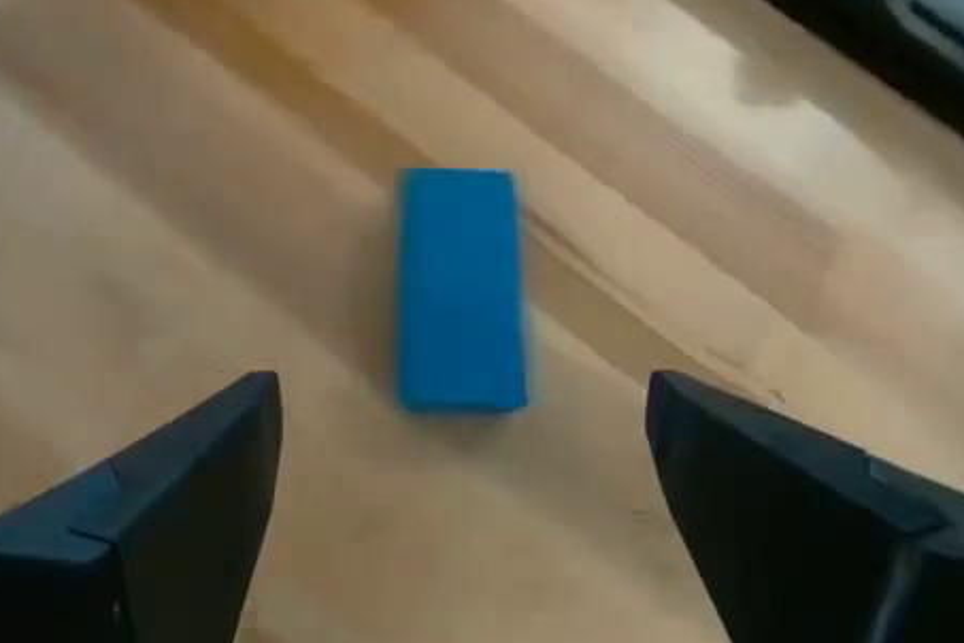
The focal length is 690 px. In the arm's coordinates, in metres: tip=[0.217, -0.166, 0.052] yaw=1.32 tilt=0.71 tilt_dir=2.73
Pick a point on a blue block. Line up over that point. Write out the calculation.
Blue block: at (460, 290)
Where the gripper would land: (414, 441)
Gap right in the image ≈ 0.009 m
Gap up in the image ≈ 0.033 m
Image right, in the arm's axes = (cos(yaw), sin(yaw)) = (cos(1.32), sin(1.32)) = (0.248, 0.969)
Image up, in the arm's axes = (-sin(yaw), cos(yaw)) = (-0.969, 0.248)
Move = gap right × image right + gap up × image up = 0.009 × (0.248, 0.969) + 0.033 × (-0.969, 0.248) = (-0.030, 0.017) m
Goal = tip + move = (0.217, -0.166) + (-0.030, 0.017) = (0.187, -0.149) m
Distance to move = √((-0.030)² + 0.017²) = 0.034 m
Lined up before moving (within 0.02 m)? 0.034 ≥ 0.02, so no
